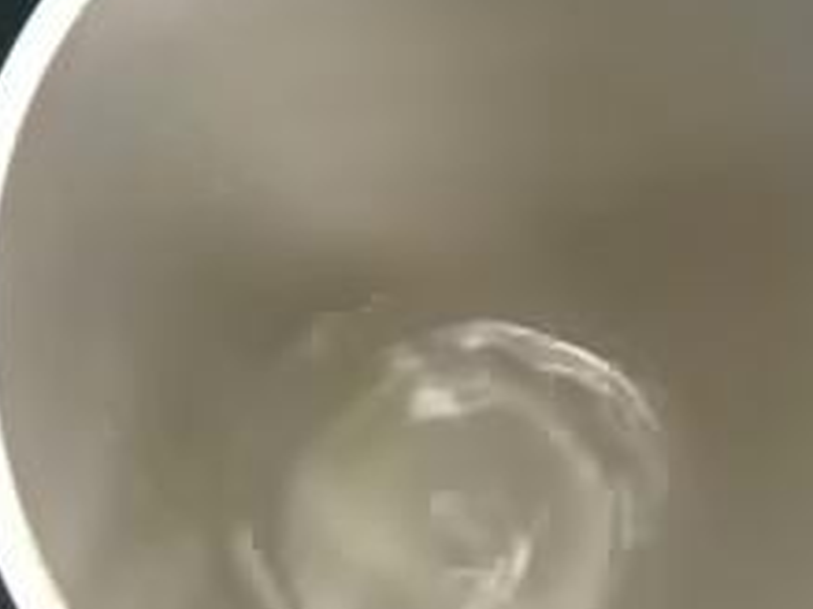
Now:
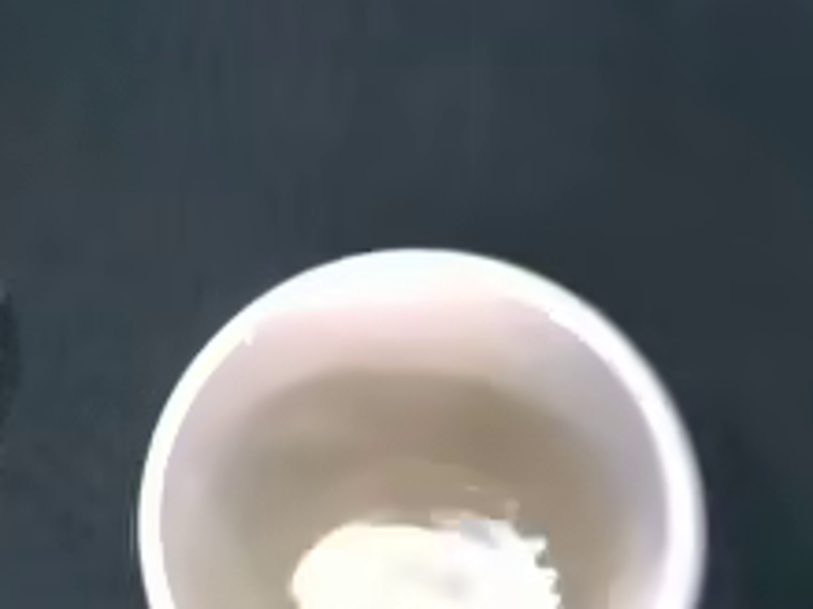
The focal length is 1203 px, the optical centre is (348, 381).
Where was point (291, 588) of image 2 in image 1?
[283, 538]
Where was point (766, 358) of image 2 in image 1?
out of view
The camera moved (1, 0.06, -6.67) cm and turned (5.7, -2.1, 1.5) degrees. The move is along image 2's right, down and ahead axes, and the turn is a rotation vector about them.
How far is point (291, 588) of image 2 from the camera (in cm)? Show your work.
In image 1: (283, 538)
Lens distortion: small
With the camera's turn undone = (283, 538) rotated by (-5.7, 2.1, -1.5) degrees = (332, 663)
Parallax in y = 663 - 588 = 75 px
Pixels from centre = 663 - 381 = 282 px
Depth = (focal length * move down - pixels from centre * move ahead) / parallax = (1203 * 0.06 - 282 * (-6.67)) / 75 = (72.18 - (-1880.94)) / 75 = 1953.12 / 75 = 26.0 cm
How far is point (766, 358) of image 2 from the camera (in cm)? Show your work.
In image 1: out of view, so can't triangulate
Depth by eye ~ 28.9 cm
